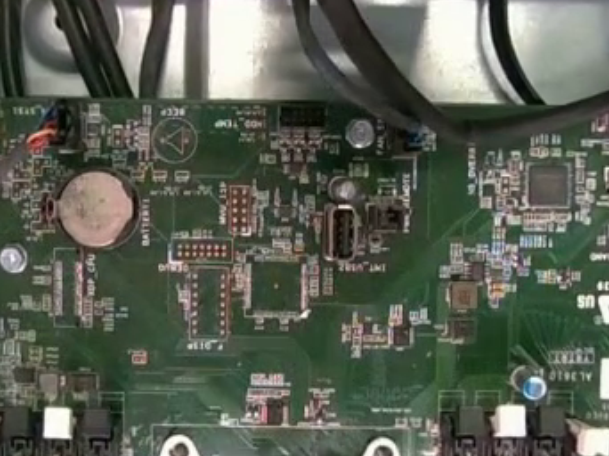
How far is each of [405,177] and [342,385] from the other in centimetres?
6.0

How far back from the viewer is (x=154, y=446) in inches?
7.59

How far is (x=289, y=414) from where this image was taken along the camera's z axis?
7.68 inches

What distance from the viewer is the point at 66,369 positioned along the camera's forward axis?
19.0 cm

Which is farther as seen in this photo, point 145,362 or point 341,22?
point 145,362

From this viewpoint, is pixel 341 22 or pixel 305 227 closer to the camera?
pixel 341 22

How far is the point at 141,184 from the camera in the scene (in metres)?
0.191

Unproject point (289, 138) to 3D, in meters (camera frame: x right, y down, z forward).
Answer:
(-0.004, -0.025, 0.194)

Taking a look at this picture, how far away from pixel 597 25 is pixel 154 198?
138mm

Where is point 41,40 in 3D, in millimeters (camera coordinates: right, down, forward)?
(-78, -56, 203)

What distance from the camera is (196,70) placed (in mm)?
206

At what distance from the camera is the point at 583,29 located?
21.2cm

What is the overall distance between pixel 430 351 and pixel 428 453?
0.028 m

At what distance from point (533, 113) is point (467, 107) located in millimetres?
17

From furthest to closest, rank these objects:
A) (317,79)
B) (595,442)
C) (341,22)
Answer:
(317,79)
(595,442)
(341,22)

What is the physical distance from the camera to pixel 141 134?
191mm

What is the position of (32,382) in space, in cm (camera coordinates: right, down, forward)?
(-7.5, 4.3, 19.0)

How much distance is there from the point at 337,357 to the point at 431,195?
51mm

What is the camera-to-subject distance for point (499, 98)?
8.27 inches

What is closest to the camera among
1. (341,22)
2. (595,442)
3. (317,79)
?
(341,22)

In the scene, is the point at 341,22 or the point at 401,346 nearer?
the point at 341,22

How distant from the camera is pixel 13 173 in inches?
7.42

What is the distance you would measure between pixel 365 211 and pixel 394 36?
0.177 feet
